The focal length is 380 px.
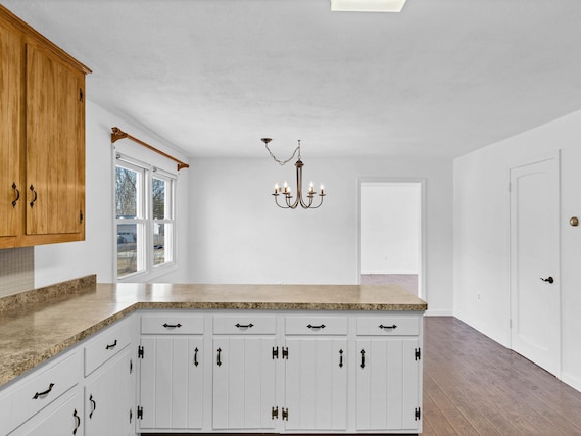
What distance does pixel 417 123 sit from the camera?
12.3 feet

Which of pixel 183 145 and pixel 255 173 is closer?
pixel 183 145

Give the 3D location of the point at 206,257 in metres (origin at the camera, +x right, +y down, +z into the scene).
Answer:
(-1.30, 0.62, 5.97)

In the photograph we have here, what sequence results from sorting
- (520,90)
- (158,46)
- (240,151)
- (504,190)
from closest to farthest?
(158,46) < (520,90) < (504,190) < (240,151)

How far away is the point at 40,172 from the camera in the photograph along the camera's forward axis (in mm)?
1999

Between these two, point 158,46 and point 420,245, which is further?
point 420,245

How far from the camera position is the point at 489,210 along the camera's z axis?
4.76m

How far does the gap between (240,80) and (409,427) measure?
2492 millimetres

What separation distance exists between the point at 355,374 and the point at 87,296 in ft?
6.10

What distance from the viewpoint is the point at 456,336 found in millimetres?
4772

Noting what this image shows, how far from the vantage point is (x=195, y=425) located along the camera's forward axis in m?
2.39

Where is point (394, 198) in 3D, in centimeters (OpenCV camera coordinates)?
(282, -52, 1026)

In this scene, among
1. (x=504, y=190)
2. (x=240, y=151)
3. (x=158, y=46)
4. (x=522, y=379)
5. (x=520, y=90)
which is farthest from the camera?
(x=240, y=151)

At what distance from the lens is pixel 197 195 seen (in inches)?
234

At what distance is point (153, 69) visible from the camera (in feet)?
8.05

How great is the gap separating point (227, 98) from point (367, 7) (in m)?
1.58

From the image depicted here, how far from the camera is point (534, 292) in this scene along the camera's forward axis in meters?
3.90

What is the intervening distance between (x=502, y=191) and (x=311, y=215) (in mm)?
2634

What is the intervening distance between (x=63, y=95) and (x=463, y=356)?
4258 millimetres

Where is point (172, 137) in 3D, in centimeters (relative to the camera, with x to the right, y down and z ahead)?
(-138, -94, 448)

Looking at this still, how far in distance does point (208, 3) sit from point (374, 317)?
6.26 ft

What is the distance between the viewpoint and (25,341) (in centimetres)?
165

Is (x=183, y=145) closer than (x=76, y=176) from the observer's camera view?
No
